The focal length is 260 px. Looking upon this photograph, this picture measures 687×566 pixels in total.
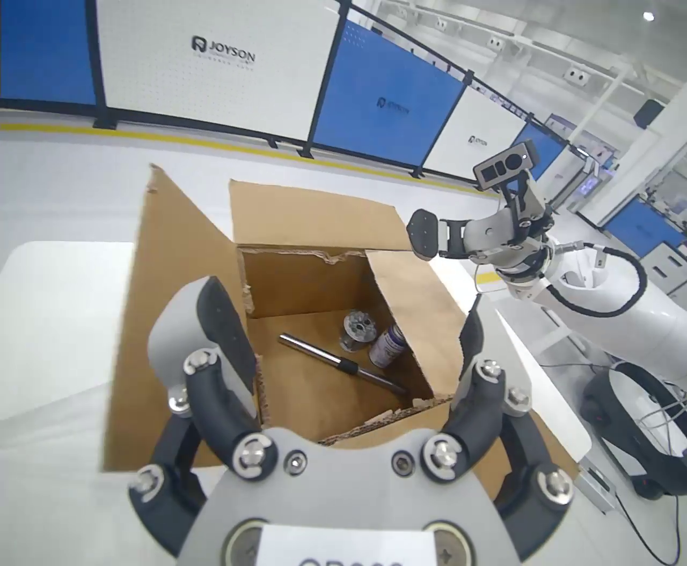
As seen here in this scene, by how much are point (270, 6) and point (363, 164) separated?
147.9 centimetres

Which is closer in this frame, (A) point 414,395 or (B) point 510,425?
(B) point 510,425

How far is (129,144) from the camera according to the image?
1605 millimetres

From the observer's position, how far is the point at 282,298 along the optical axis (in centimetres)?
41.5

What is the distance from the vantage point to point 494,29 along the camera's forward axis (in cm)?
453.2

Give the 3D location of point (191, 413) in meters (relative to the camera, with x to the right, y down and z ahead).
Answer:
(-0.049, 0.040, 0.077)

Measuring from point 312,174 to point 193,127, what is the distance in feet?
3.16

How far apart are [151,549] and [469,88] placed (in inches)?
138.08

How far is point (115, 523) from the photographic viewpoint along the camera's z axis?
0.22m

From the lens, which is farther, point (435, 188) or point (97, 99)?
point (435, 188)

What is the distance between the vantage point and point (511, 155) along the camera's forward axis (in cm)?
28.7

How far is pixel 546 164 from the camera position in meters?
3.77

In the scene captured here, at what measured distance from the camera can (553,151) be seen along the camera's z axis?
142.88 inches

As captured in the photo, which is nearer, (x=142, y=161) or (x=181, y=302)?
(x=181, y=302)

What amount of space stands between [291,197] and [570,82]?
6785mm

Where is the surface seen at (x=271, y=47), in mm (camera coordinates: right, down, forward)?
(-553, -1647, 1698)

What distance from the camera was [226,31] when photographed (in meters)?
1.54

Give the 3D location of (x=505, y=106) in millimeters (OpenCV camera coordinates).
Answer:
(1780, -2040, 2813)

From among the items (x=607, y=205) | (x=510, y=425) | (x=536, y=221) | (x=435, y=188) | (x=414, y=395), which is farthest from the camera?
(x=607, y=205)

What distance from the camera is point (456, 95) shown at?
2519 mm

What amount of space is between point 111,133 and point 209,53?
85.1cm

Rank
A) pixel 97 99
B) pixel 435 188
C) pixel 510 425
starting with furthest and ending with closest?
pixel 435 188, pixel 97 99, pixel 510 425

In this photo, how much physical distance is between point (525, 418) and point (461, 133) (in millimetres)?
3577
